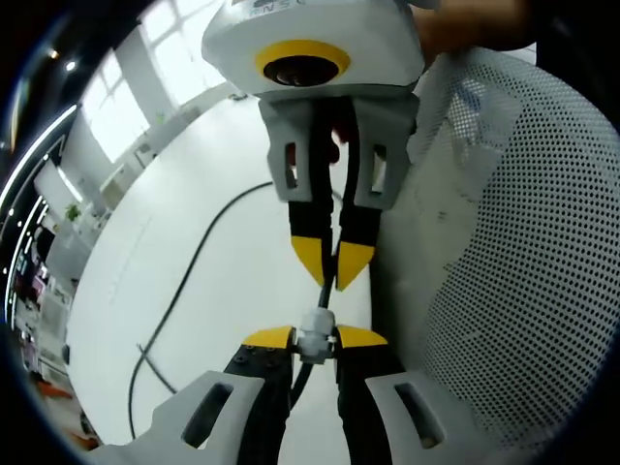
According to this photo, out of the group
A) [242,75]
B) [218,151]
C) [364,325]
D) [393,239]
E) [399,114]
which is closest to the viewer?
[242,75]

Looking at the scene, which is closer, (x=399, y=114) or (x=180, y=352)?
(x=399, y=114)

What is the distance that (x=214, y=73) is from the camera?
1712 millimetres

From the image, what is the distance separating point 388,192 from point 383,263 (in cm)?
15.4

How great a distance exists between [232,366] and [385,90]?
5.09 inches

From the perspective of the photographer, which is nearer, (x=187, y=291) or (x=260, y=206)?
(x=187, y=291)

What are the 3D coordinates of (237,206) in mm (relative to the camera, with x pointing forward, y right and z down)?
(357, -139, -51)

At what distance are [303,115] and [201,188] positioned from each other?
1.489ft

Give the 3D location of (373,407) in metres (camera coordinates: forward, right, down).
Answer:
(0.045, 0.019, 0.054)

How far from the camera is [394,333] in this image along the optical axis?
0.592ft

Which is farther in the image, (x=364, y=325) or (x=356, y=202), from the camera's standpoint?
(x=364, y=325)

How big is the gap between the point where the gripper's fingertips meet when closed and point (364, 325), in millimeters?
93

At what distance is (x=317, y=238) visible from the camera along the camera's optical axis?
4.68 inches

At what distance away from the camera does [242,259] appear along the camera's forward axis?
0.279 meters

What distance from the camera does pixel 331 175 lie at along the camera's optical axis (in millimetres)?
342

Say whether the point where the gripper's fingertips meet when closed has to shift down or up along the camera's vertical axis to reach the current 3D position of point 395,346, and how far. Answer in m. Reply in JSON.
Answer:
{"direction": "down", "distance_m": 0.053}

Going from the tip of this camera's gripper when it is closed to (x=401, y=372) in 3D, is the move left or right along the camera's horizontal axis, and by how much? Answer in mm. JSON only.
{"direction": "right", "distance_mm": 30}

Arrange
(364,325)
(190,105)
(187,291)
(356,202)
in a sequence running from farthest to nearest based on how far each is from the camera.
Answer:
(190,105)
(187,291)
(364,325)
(356,202)

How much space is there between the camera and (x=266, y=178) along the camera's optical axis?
390 mm

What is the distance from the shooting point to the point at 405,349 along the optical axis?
0.165 meters

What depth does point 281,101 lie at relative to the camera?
3.55 inches

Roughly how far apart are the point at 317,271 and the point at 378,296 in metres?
0.117

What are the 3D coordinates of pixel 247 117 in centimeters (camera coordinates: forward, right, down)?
(76.4, -28.9, -51.4)

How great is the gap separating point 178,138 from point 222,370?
1.477 metres

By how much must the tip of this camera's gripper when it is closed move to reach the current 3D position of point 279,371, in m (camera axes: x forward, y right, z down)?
(-0.049, -0.017, -0.005)

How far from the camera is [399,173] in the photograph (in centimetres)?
9.0

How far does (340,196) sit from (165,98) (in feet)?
9.988
